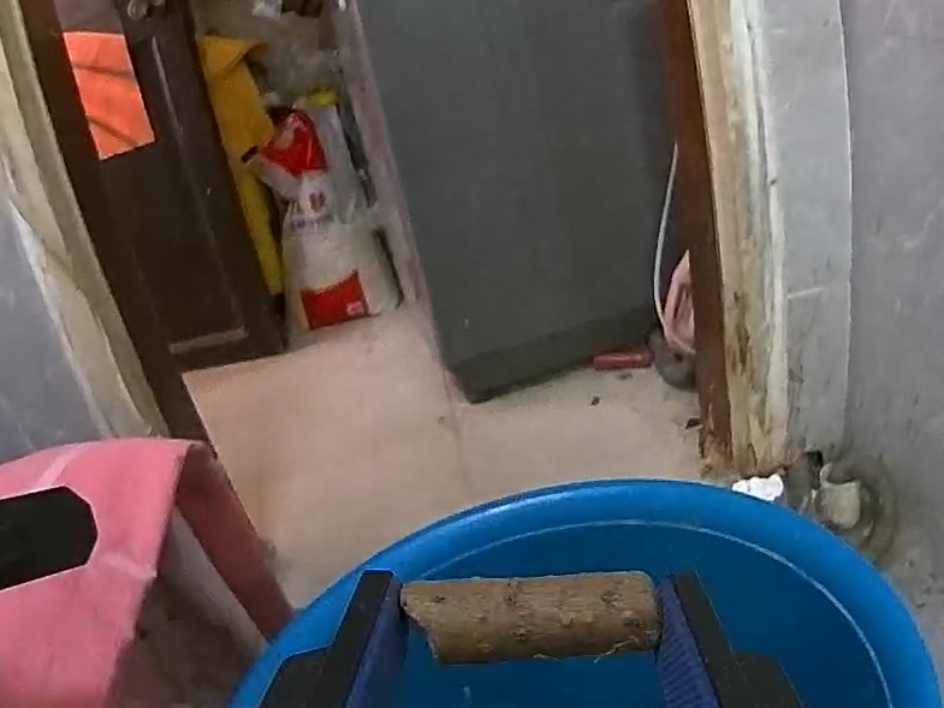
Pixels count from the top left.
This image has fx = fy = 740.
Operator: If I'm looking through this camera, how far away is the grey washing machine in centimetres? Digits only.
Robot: 88.3
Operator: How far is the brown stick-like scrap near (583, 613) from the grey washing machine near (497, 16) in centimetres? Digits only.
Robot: 94.2
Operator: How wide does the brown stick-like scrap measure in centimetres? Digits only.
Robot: 1.2
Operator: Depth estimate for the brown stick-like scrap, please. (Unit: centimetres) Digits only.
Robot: 11.0
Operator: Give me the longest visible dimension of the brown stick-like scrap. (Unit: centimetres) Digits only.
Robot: 3.7
